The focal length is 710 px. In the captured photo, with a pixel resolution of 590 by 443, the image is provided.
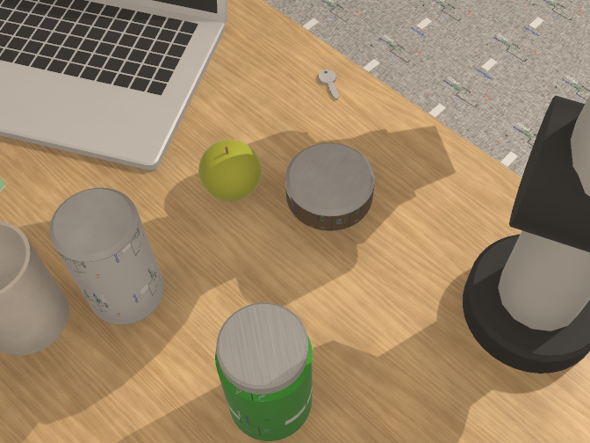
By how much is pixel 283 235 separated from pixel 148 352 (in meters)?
0.162

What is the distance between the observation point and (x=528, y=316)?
0.576m

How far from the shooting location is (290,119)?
2.480ft

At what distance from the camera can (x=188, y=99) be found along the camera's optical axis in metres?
0.761

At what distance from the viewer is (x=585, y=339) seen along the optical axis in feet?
1.902

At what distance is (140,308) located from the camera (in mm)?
617

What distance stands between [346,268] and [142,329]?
0.621 feet

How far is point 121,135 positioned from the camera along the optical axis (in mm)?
732

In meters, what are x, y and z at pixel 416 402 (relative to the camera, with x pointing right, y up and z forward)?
(0.101, -0.151, 0.591)

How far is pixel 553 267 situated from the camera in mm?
508

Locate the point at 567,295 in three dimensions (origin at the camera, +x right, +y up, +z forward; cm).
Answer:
(20.6, -5.6, 53.0)

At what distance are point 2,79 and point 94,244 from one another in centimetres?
33.4

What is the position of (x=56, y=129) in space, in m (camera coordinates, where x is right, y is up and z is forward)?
(-0.241, 0.093, 0.738)

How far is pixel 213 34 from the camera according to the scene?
807mm

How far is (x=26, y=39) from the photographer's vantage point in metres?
0.807
